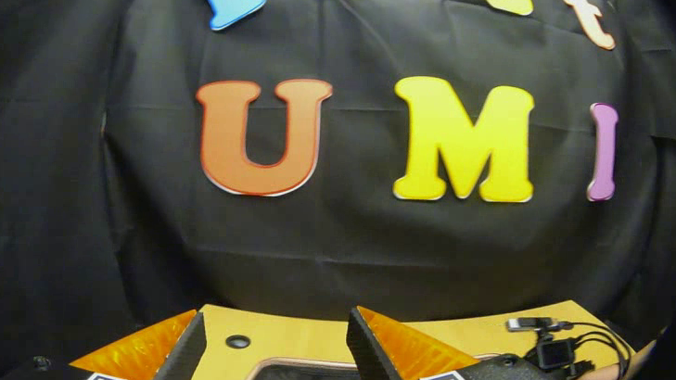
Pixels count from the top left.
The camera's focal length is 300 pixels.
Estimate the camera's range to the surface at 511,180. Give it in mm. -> Around 558 mm.
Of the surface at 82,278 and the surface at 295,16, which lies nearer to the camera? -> The surface at 82,278 is closer to the camera.
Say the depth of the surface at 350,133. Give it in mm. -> Its depth is about 587 mm.
